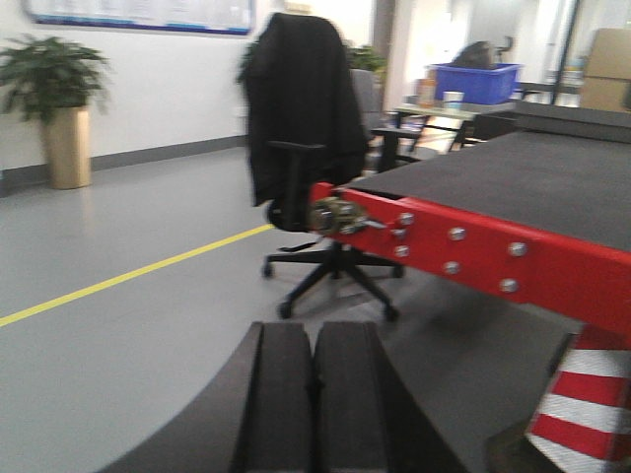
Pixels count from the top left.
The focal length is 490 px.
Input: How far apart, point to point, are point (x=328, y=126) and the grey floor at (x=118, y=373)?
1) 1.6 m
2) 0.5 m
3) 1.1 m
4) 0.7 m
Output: 3)
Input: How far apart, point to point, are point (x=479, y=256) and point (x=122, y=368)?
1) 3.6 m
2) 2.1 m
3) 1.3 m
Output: 3)
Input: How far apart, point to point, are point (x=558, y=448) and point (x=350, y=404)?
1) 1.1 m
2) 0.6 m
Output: 1)
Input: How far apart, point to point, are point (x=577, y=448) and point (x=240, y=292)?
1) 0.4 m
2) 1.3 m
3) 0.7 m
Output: 2)
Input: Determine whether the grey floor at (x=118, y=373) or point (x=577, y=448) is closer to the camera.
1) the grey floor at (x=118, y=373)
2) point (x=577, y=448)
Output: 2)
